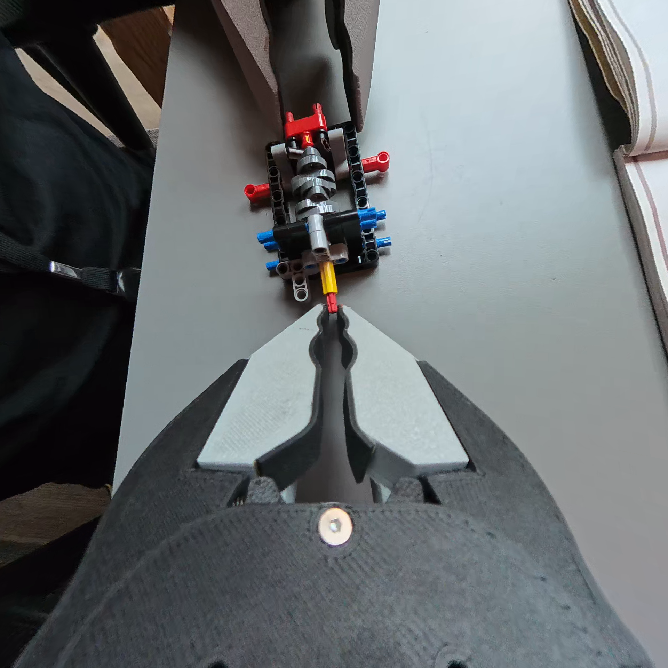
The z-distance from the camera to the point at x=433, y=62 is 0.18 metres.
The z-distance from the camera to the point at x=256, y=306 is 0.17 metres.
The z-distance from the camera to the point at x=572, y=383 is 0.14 metres.
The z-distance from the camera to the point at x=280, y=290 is 0.17 metres.
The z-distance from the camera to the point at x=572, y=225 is 0.15 metres.
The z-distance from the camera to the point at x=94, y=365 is 0.20 metres.
